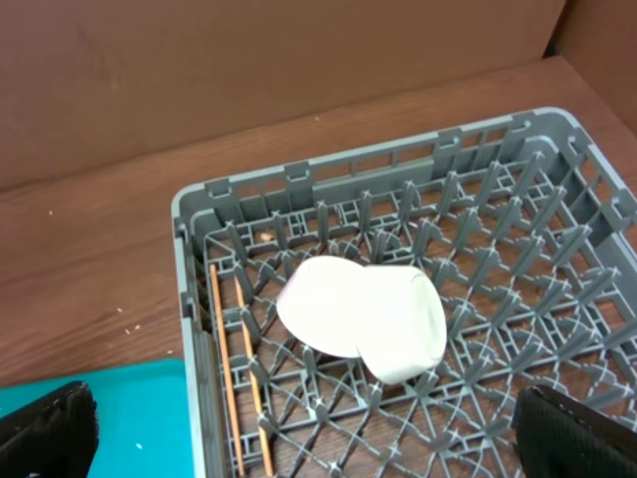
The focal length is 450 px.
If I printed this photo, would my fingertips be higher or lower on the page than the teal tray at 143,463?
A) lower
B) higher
B) higher
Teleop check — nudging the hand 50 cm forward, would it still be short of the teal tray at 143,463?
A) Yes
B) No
B) No
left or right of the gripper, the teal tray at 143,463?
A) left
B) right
A) left
